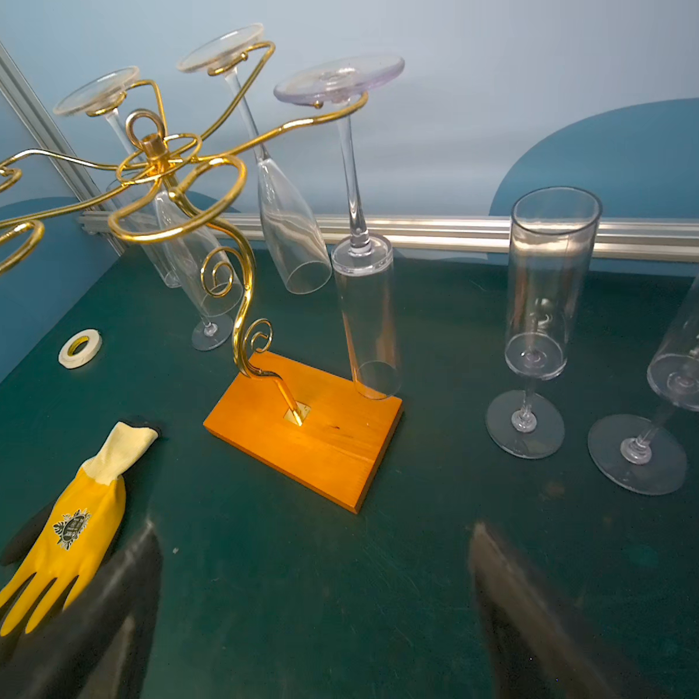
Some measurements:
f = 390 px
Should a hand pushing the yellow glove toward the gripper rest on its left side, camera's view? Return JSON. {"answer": "yes"}
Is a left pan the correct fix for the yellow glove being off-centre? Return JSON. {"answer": "yes"}
